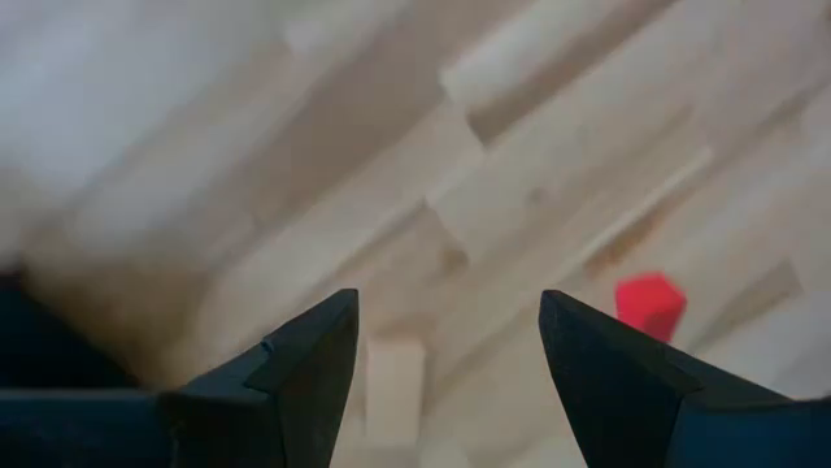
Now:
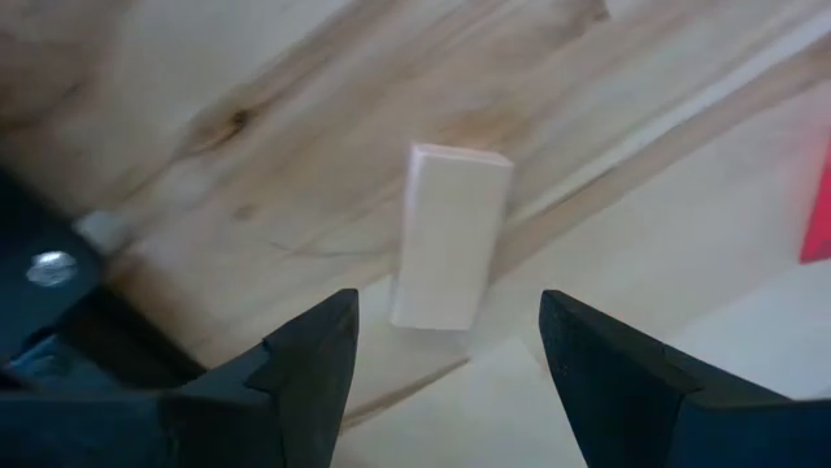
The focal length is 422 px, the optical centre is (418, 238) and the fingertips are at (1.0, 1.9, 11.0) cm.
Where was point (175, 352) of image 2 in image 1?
out of view
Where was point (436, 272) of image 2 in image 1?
[389, 410]
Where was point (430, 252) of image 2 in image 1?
[384, 399]
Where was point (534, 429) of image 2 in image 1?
out of view
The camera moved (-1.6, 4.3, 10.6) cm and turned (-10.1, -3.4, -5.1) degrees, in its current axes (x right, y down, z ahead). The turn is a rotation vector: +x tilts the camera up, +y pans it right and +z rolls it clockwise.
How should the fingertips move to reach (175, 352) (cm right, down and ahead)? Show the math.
Match in image 1: out of view, so can't triangulate
Estimated depth ~ 15.4 cm
Right of the camera = (x - centre x) * depth / focal length = (175 - 418) * 15.4 / 422 = -8.9 cm
Down from the camera = (y - centre y) * depth / focal length = (352 - 238) * 15.4 / 422 = 4.2 cm
Offset = (right, down, depth) - fingertips = (-8.9, 4.2, 15.4) - (1.0, 1.9, 11.0) = (-9.9, 2.3, 4.4) cm
Between the fingers? no
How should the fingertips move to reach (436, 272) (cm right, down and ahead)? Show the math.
Match in image 1: (389, 410)
Lens distortion: small
Corrected for the turn = (389, 410) rotated by (10.1, 3.4, 5.1) degrees = (404, 326)
Shift in y = 326 - 272 = 54 px
Pixels from centre = 326 - 238 = 88 px
Depth = (focal length * move down - pixels from centre * move ahead) / shift = (422 * 4.3 - 88 * 10.6) / 54 = (1814.6 - 932.8) / 54 = 881.8 / 54 = 16.3 cm
Right of the camera = (x - centre x) * depth / focal length = (436 - 418) * 16.3 / 422 = 0.7 cm
Down from the camera = (y - centre y) * depth / focal length = (272 - 238) * 16.3 / 422 = 1.3 cm
Offset = (right, down, depth) - fingertips = (0.7, 1.3, 16.3) - (1.0, 1.9, 11.0) = (-0.3, -0.6, 5.3) cm
Between the fingers? no
